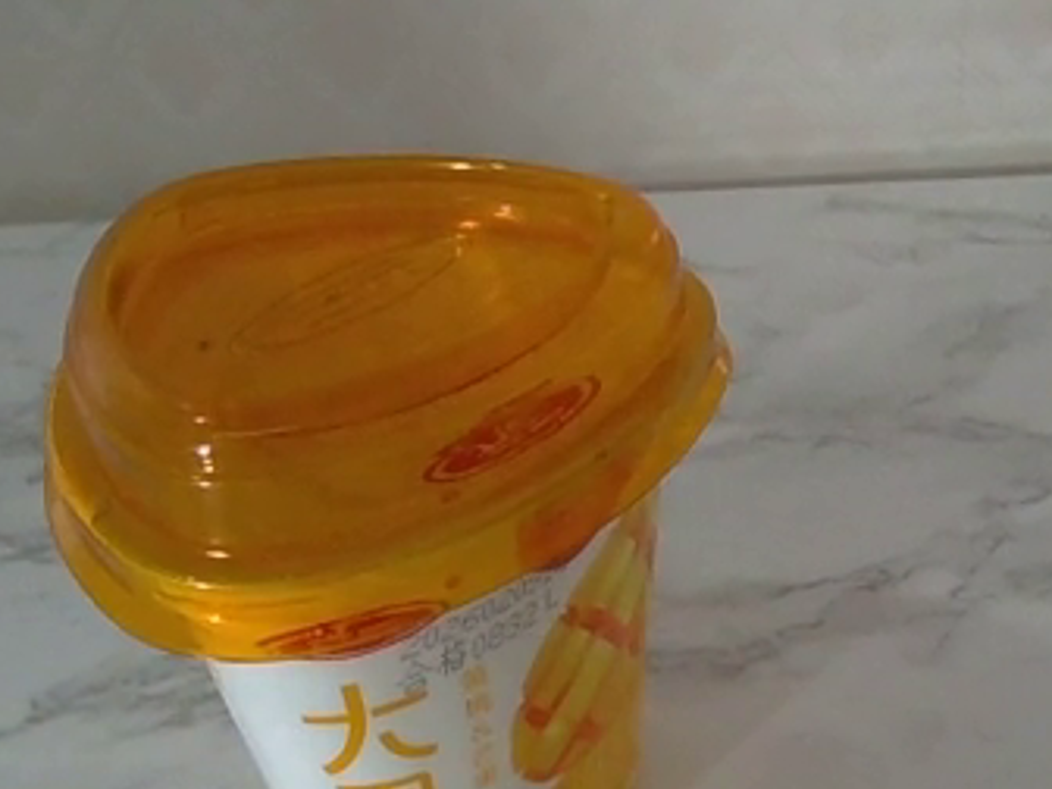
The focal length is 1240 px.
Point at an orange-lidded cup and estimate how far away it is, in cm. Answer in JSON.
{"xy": [402, 568], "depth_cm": 14.1}
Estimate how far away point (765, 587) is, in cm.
28.7
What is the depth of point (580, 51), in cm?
45.6
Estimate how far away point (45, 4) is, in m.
0.432
